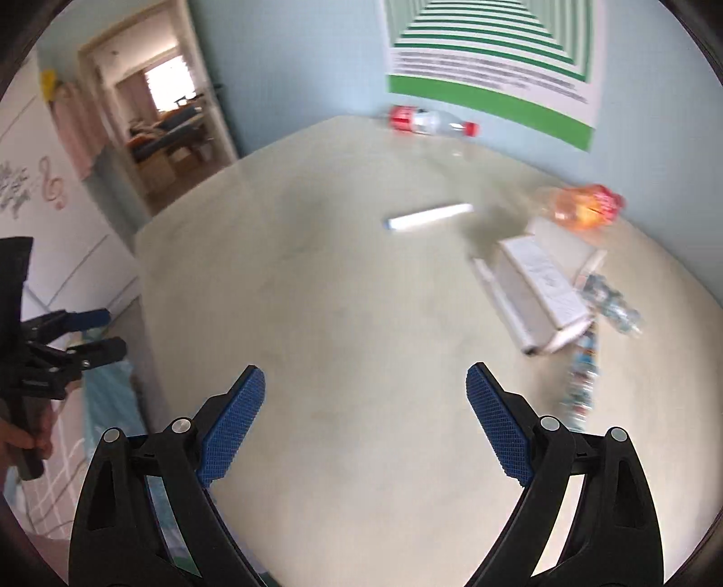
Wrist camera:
camera range to the white carton at <538, 289>:
20cm
point <400, 459> z-depth:
18cm
point <355, 355> depth value:
24cm
range point <355, 355> to the white carton at <538, 289>:
17cm
point <146, 167>–point <400, 459> distance:
403cm
far object point <146, 167> vs point <156, 324>:
Point <146, 167>
